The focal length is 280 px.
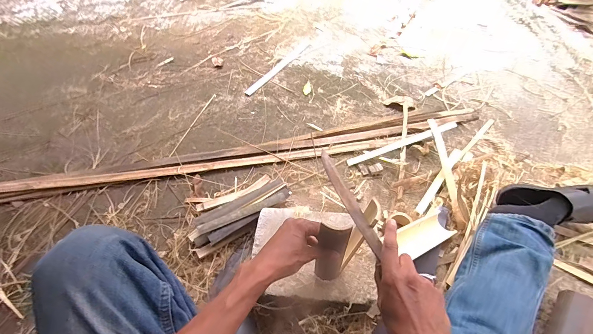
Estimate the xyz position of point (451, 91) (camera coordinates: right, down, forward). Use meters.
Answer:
(0.554, -0.269, 1.016)

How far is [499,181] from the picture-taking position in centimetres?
79.7

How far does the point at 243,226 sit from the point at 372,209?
1.223 ft

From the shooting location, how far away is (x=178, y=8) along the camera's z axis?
1365 mm

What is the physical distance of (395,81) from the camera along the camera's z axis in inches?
41.92

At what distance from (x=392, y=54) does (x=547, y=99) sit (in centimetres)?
55.1

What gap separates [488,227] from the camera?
0.69 m

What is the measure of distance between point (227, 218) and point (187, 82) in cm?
64.3

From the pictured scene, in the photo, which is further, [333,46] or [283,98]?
[333,46]

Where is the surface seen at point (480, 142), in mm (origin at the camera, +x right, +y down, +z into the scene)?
(574, -77, 888)

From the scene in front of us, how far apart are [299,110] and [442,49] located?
2.187 feet

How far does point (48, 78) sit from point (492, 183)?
158.3 centimetres

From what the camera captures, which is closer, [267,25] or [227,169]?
[227,169]

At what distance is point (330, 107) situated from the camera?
100.8 cm

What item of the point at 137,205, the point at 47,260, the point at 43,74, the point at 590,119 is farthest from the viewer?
the point at 43,74

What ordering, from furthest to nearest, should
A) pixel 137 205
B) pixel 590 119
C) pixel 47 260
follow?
pixel 590 119
pixel 137 205
pixel 47 260

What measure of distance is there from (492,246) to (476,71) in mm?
741

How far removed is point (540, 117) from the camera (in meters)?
0.94

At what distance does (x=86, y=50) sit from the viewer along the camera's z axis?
119.3 centimetres

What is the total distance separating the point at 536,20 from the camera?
3.991ft

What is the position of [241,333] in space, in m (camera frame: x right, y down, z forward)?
(-0.113, 0.339, 0.583)

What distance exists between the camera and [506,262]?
1.953 ft

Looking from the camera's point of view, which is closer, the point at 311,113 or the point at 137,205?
the point at 137,205
